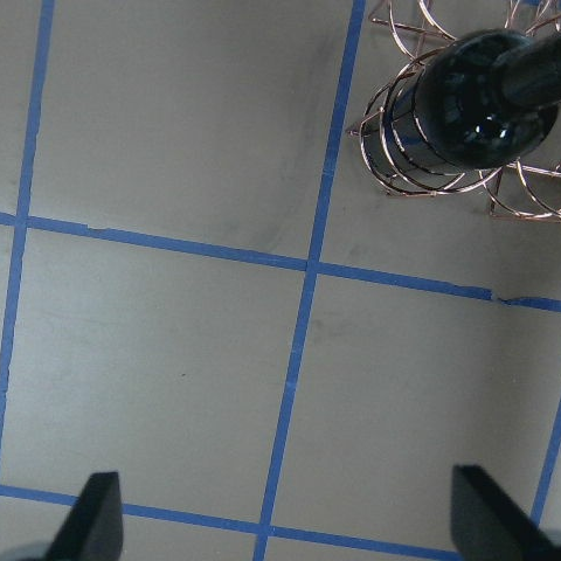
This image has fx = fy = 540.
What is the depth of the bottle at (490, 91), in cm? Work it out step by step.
Physical size ≈ 6.8 cm
Endpoints: (479, 31), (505, 163)
Apparent size = sqrt((505 - 479)^2 + (163 - 31)^2) = 135 px
Depth = focal length * physical size / apparent size = 540 * 6.8 / 135 = 27.2 cm
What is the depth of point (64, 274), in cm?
45.3
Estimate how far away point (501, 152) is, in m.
0.280
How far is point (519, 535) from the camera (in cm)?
11.1
